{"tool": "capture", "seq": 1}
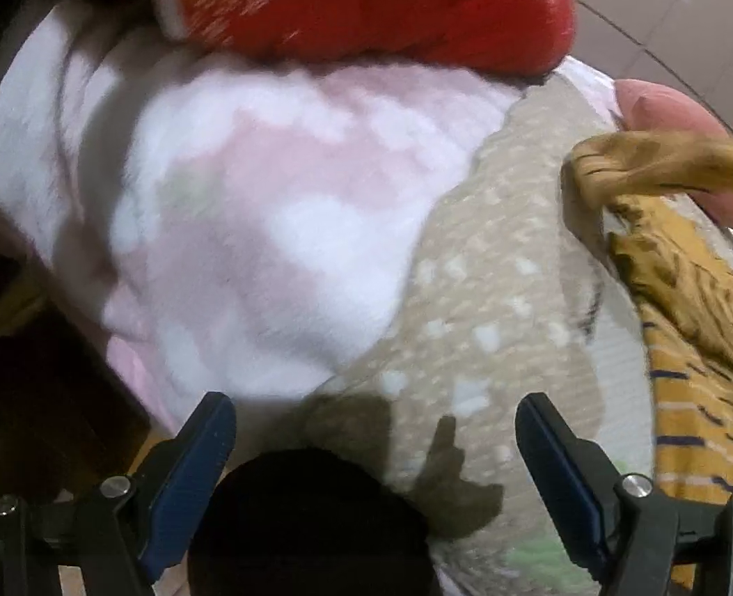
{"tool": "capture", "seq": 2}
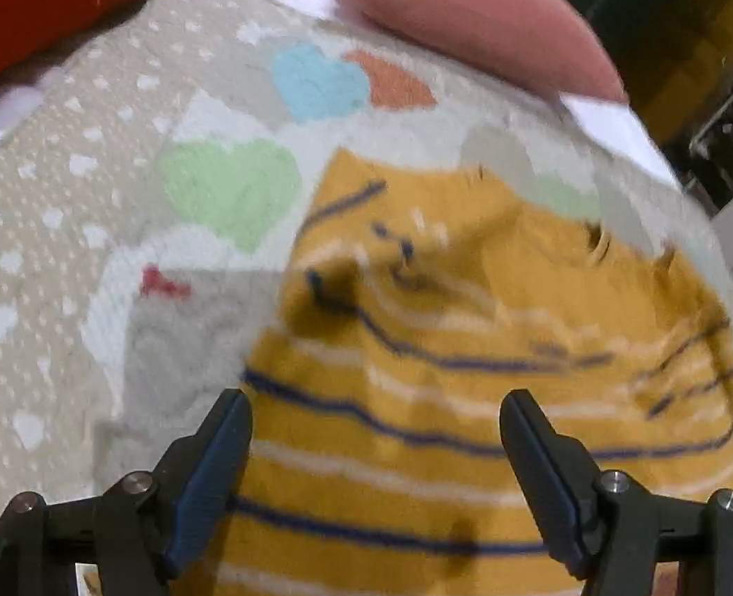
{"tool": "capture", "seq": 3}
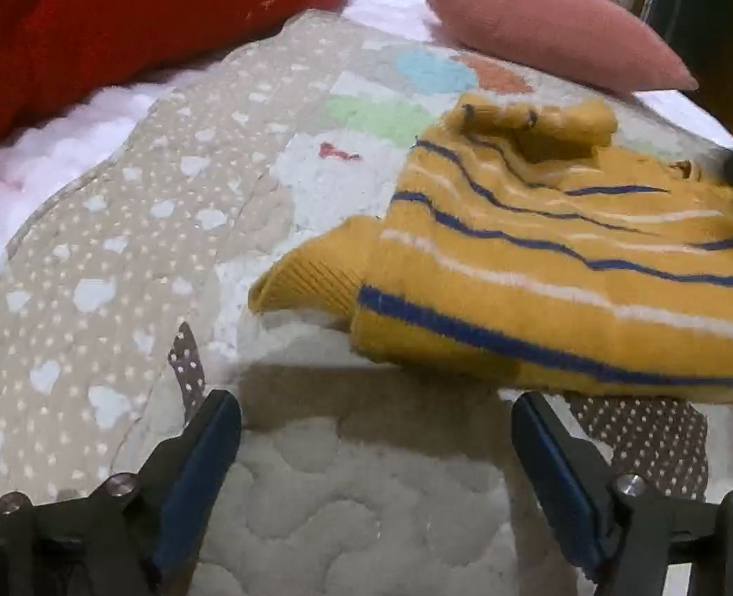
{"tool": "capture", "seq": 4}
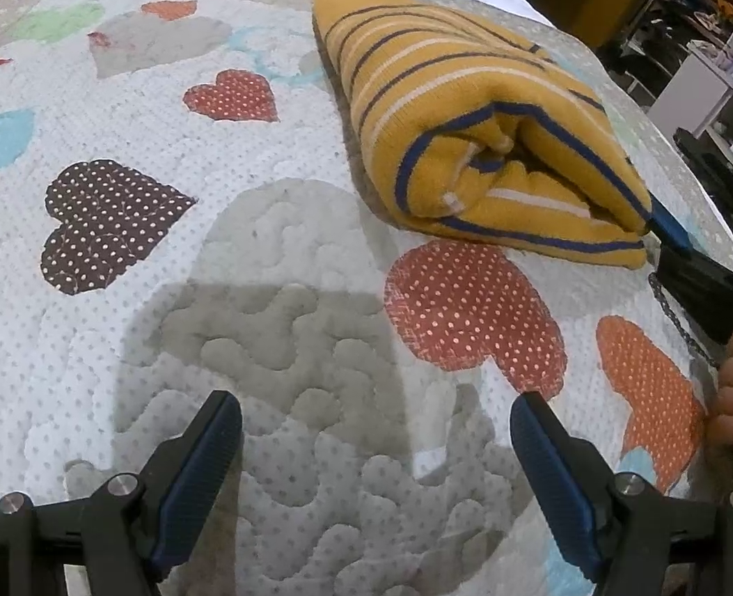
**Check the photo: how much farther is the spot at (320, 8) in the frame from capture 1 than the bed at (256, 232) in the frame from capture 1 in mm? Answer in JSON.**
{"value_mm": 50}

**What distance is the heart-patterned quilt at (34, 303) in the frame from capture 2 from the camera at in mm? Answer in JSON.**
{"value_mm": 141}

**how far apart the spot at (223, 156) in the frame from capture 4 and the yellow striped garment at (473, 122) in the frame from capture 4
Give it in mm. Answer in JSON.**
{"value_mm": 118}

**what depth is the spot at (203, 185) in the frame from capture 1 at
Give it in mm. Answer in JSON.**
{"value_mm": 195}

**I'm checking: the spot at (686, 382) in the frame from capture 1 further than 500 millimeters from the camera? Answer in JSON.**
{"value": false}

